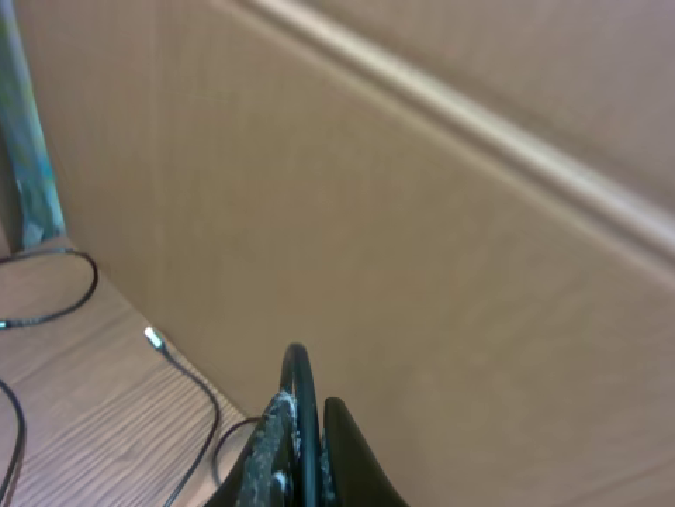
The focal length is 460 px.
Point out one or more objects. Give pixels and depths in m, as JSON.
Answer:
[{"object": "tan wall", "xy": [463, 211], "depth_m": 0.216}]

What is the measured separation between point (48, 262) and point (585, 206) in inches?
25.44

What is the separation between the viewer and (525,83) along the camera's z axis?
176mm

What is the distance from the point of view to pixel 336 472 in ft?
0.207

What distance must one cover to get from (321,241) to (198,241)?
6.12 inches

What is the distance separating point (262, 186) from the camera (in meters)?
0.303

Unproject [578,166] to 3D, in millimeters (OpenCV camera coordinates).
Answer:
(92, -33, 177)

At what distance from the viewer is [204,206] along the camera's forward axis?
0.365 meters

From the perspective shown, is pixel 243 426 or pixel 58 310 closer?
pixel 243 426

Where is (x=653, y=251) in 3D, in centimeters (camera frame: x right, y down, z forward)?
(11.7, -0.1, 17.3)

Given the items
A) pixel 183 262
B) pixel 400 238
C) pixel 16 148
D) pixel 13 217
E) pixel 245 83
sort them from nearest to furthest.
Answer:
pixel 400 238 < pixel 245 83 < pixel 183 262 < pixel 16 148 < pixel 13 217

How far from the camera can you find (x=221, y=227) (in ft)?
1.190

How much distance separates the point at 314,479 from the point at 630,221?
160mm

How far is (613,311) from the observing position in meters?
0.193

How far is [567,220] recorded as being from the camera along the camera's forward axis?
188 mm

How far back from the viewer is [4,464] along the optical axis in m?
0.435

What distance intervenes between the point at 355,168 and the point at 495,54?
0.298ft

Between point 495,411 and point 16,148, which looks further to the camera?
point 16,148
